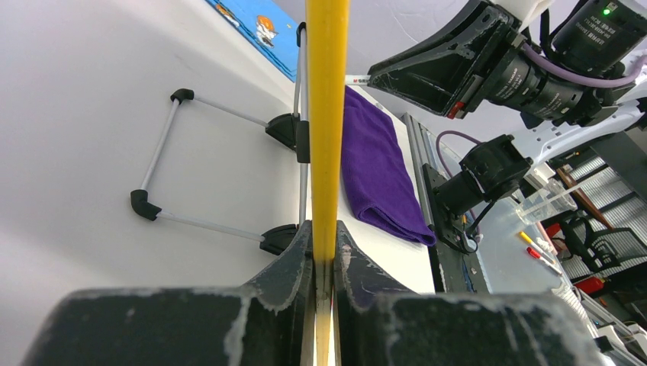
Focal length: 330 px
Q: Please tell me the depth of the point at 431,171 as seen from the camera. Measure in inches. Tell me briefly.
A: 25.2 in from the camera.
Q: Which would the camera see as farther away: the point at 588,65 or the point at 594,181? Answer in a sentence.
A: I think the point at 594,181.
Q: how far away is the point at 133,133 from the camera in this shot
Measure in inches. Answer in a sentence.
A: It's roughly 10.5 in from the lens.
